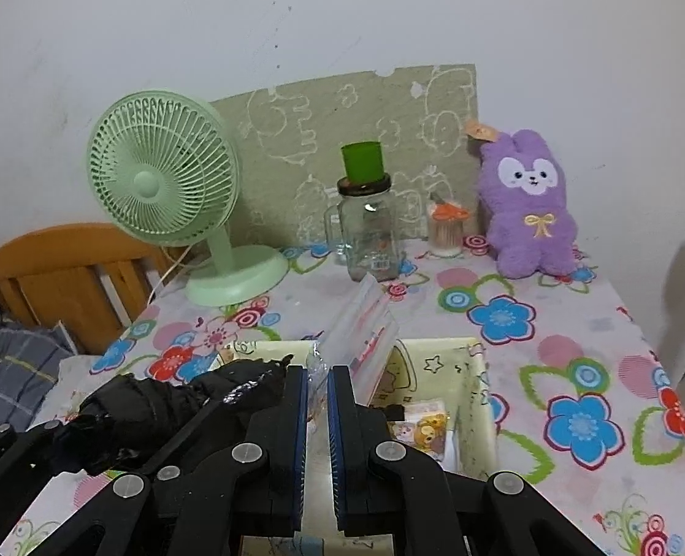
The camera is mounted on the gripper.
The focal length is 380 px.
**Question:** Is the fabric bin at column 478, row 403 in front of pixel column 68, row 268, as seen from the camera?
**Answer:** yes

**Question:** Is pixel column 500, row 45 in front of pixel column 189, row 146, as seen from the camera?
**Answer:** no

**Question:** Is pixel column 153, row 30 in front of pixel column 22, row 392, as seen from the camera?
**Answer:** yes

**Question:** Determine whether pixel column 367, row 178 is located at a distance greater than 290mm from the camera.
**Answer:** yes

